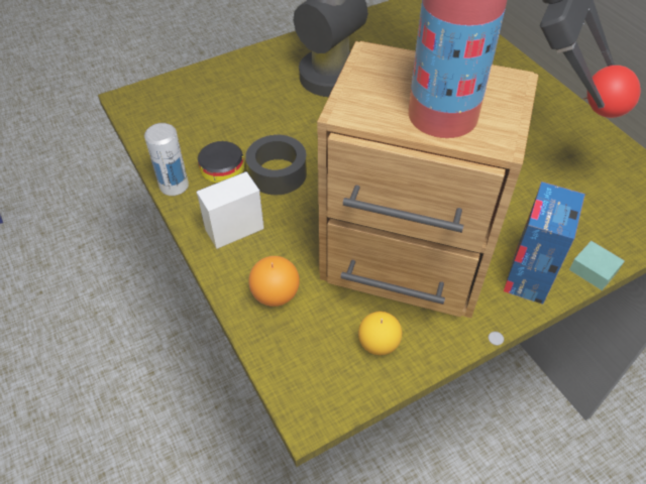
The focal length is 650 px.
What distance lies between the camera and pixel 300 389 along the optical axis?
3.111ft

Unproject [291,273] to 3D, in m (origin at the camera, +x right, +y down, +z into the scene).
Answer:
(-0.049, 0.049, 1.001)

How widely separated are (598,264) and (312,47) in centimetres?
67.8

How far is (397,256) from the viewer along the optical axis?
943 millimetres

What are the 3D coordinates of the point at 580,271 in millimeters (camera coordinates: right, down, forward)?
(424, 49, 1065)

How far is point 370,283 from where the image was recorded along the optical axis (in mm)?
955

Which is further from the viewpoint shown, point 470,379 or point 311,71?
point 470,379

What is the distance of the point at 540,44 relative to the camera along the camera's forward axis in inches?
55.21

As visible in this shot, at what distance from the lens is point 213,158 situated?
3.939 feet

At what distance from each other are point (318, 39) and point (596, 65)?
55.5 cm

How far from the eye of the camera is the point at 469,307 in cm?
100.2

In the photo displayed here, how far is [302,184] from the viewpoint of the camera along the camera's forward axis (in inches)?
47.46

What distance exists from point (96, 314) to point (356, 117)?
1503mm

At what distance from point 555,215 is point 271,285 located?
43.1 centimetres

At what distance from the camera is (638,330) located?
148.3 cm

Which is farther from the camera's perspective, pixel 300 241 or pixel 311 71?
pixel 311 71

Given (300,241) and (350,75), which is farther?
(300,241)
